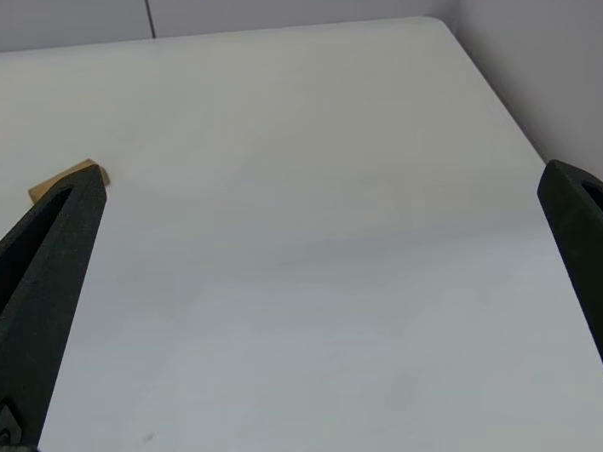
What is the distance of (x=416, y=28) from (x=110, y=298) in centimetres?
50.0

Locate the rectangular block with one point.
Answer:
[45,185]

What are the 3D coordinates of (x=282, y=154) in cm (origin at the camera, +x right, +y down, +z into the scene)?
(-1.7, -6.2, 47.2)

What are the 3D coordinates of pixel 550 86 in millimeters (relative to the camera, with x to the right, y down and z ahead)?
(202, -114, 453)

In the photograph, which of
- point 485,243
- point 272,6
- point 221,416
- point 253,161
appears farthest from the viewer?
point 272,6

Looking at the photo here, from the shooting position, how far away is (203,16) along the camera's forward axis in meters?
0.666

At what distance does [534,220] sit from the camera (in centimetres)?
39.6

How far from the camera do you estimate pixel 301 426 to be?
11.15 inches

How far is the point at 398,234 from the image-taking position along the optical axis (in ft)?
1.279

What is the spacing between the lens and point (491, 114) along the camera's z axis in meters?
0.505

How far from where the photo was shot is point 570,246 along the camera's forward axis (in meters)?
0.112

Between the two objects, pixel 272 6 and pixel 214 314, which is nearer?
pixel 214 314

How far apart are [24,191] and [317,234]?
25.1 centimetres

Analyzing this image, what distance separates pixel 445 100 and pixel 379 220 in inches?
7.44

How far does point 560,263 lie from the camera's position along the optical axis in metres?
0.366

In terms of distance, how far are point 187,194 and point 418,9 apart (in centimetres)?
42.4

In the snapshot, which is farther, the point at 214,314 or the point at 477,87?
the point at 477,87

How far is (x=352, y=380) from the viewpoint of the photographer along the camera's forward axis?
11.90 inches
